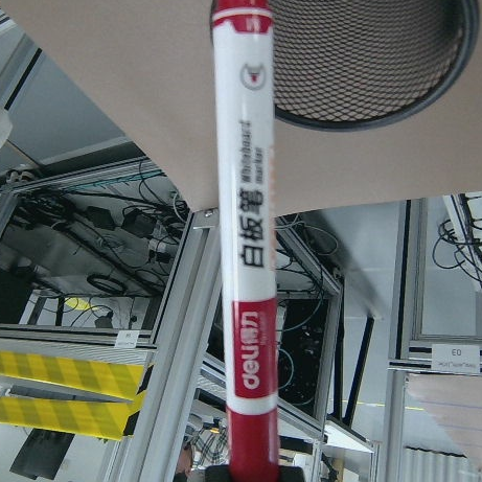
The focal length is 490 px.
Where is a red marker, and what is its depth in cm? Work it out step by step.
Pixel: (243, 16)
Opposite edges: (222, 235), (273, 234)
Size in the image = √((273 − 222)² + (235 − 234)²) = 51 px
Actual size ≈ 1.2 cm
Depth = focal length × actual size ÷ size in the image = 490 × 1.2 ÷ 51 = 11.5 cm
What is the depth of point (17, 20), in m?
0.336
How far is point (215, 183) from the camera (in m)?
0.451
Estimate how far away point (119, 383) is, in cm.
140.2
